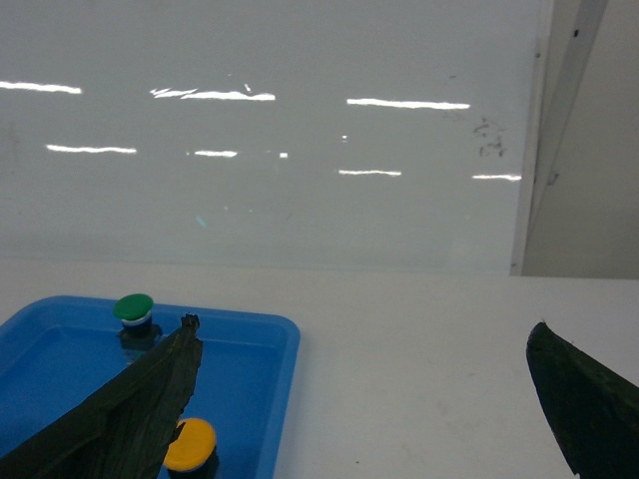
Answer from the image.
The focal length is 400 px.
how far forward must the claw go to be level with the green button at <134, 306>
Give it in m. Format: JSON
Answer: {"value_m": 0.243}
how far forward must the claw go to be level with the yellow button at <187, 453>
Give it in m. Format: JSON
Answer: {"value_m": 0.093}
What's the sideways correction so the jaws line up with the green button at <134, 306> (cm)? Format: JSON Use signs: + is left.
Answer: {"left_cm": 20.7}
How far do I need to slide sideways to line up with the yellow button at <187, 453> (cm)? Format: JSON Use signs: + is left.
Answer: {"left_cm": 10.7}
